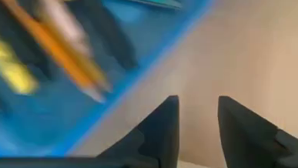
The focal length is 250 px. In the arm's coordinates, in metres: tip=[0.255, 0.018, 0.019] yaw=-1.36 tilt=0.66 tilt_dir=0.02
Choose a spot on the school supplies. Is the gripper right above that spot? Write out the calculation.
School supplies: pixel (21, 18)
Where the gripper would land: (186, 120)
Gap right in the image ≈ -0.082 m
Gap up in the image ≈ 0.043 m
Image right, in the arm's axes = (cos(yaw), sin(yaw)) = (cos(-1.36), sin(-1.36)) = (0.209, -0.978)
Image up, in the arm's axes = (-sin(yaw), cos(yaw)) = (0.978, 0.209)
Move = gap right × image right + gap up × image up = -0.082 × (0.209, -0.978) + 0.043 × (0.978, 0.209) = (0.025, 0.089) m
Goal = tip + move = (0.255, 0.018) + (0.025, 0.089) = (0.280, 0.107) m
Distance to move = √(0.025² + 0.089²) = 0.092 m
Lined up (within 0.02 m)? 0.092 ≥ 0.02, so no
